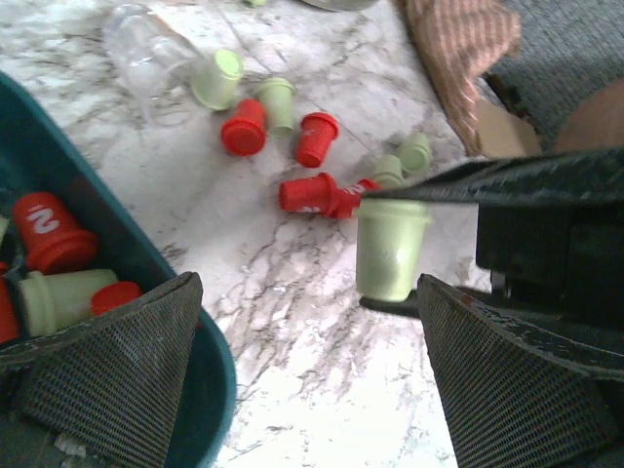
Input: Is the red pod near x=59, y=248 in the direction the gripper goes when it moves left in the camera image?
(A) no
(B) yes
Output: B
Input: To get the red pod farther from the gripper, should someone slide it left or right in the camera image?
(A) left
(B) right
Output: A
